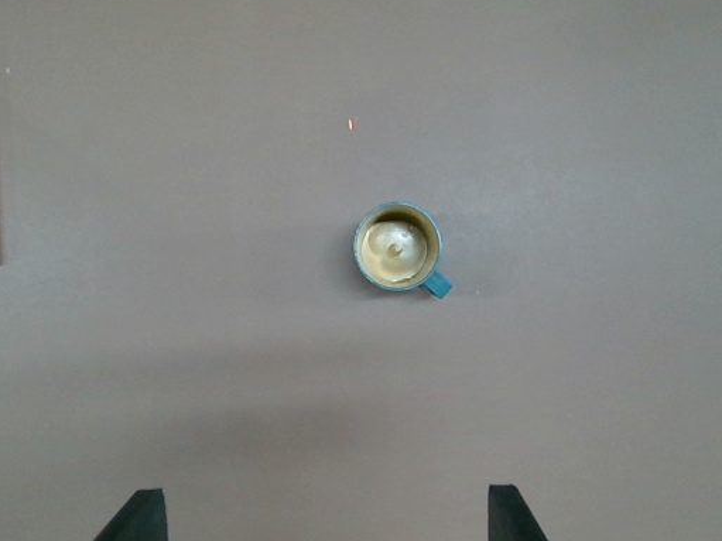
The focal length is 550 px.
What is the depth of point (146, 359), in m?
0.617
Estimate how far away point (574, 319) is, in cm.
59.7
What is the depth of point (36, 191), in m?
0.614
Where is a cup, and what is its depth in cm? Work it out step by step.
Pixel: (396, 238)
Endpoints: (353, 240), (440, 252)
Apparent size = √((440 − 353)² + (252 − 240)²) = 88 px
Real size ≈ 9.1 cm
Distance from the camera = focal length × real size ÷ apparent size = 550 × 9.1 ÷ 88 = 56.9 cm
